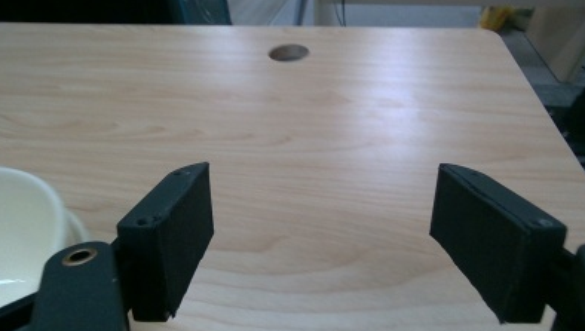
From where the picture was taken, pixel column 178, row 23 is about 145 cm away.
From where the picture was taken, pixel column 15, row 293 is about 19 cm away.
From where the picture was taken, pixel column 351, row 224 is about 21 cm away.
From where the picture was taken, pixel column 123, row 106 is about 33 cm away.
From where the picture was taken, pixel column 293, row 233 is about 21 cm away.
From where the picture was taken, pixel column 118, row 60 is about 41 cm away.
